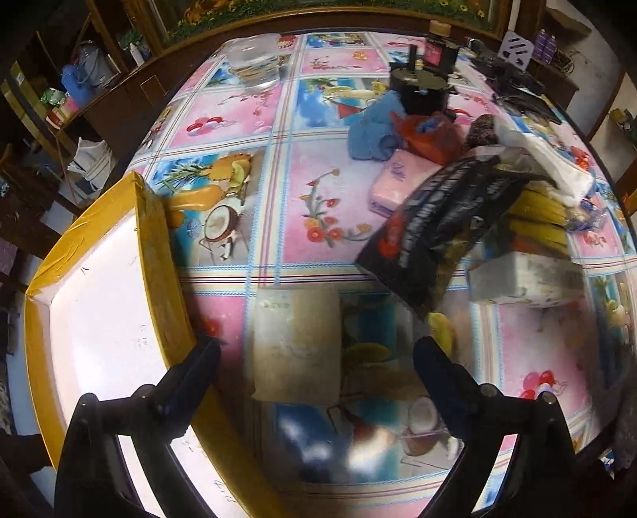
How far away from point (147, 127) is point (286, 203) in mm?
297

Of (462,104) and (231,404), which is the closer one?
(231,404)

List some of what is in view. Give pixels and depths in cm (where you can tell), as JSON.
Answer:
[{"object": "beige sponge block", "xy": [296, 343], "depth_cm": 11.1}, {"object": "black packet", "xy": [442, 223], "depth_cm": 10.5}, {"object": "red bag", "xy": [430, 136], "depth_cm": 13.6}, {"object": "grey sponge", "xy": [525, 279], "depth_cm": 9.2}, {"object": "patterned tablecloth", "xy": [318, 191], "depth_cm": 18.2}, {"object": "white towel", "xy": [557, 159]}]

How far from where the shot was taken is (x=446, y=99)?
0.513ft

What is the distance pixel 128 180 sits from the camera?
0.154 meters

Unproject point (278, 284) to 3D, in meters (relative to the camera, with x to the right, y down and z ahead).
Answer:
(-0.025, 0.011, 0.156)

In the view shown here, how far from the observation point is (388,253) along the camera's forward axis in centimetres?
12.0

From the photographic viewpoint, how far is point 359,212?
0.172m

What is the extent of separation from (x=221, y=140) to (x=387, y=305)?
0.751ft

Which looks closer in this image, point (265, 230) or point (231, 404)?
point (231, 404)

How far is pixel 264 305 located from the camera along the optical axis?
0.119m

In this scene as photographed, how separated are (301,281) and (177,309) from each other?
0.266 ft

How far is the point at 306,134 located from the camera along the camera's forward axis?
0.210 m

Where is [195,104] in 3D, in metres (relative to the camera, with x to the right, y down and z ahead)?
(-0.171, -0.229, 0.255)

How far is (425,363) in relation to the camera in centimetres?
8.6

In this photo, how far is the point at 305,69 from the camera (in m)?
0.274

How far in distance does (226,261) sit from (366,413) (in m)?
0.136

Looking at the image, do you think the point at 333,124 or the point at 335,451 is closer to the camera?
the point at 335,451
